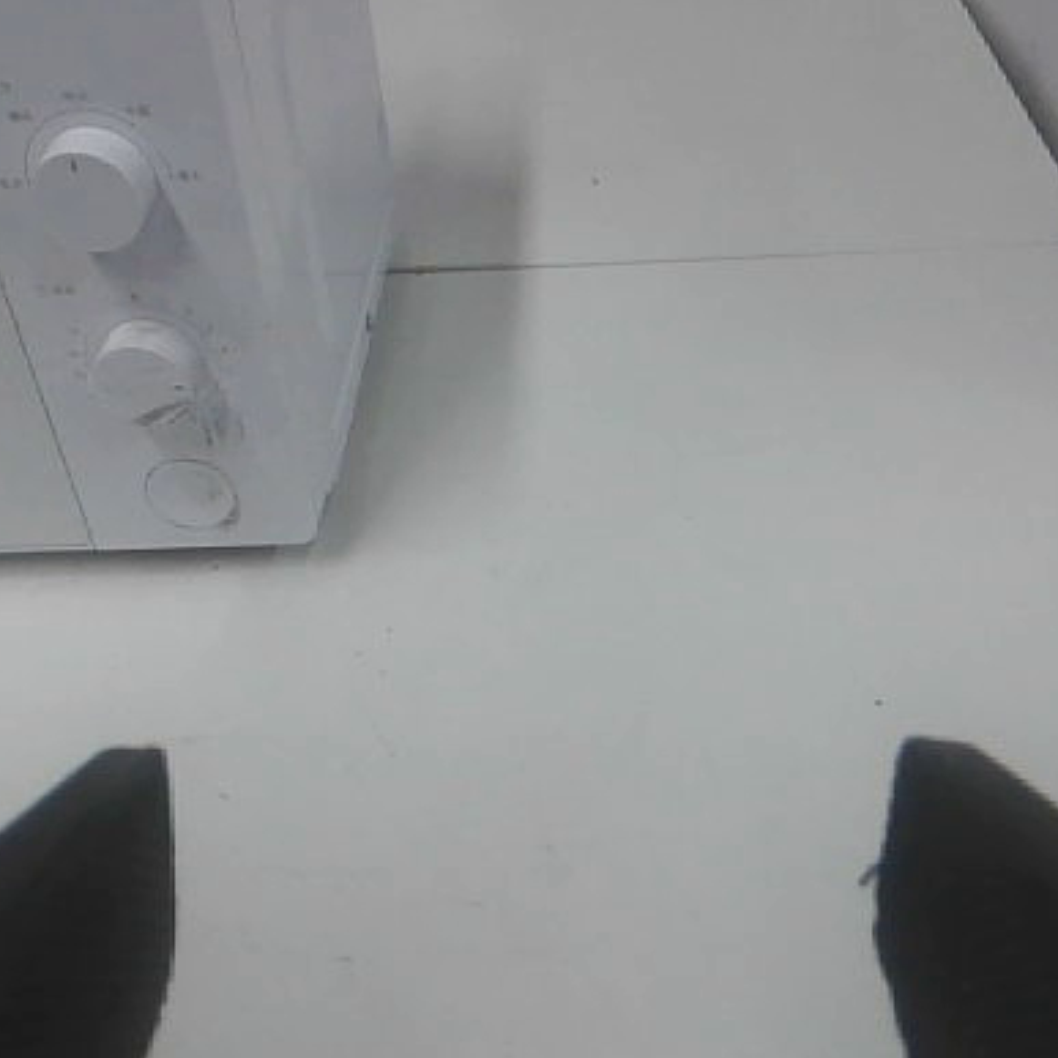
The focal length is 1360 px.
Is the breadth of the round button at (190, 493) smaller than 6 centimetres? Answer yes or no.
yes

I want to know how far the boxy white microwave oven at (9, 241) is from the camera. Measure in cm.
about 47.1 centimetres

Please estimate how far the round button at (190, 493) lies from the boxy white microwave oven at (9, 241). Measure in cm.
about 12.0 centimetres

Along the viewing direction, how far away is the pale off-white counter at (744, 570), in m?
about 0.553 metres

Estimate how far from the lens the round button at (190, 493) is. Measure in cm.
about 54.2 centimetres

